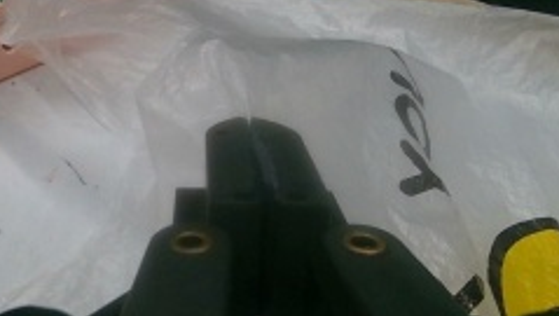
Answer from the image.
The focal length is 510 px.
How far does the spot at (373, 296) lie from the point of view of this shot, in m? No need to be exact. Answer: 0.06 metres
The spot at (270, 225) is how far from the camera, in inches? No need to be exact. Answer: 3 inches
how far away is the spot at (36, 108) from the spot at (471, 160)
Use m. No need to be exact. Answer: 0.23 metres
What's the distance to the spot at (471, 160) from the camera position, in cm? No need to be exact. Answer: 27 centimetres
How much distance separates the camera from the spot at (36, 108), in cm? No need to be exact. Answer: 28 centimetres
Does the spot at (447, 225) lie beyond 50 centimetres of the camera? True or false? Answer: false
